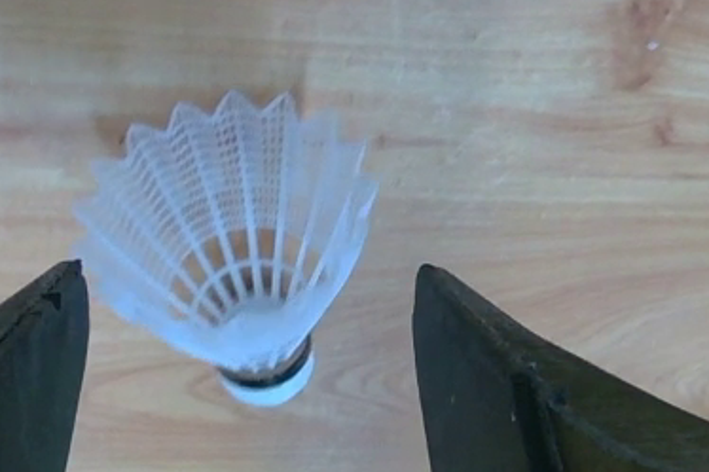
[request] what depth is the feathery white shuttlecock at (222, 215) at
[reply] 19.8 cm
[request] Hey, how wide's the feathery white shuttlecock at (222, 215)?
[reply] 6.8 cm
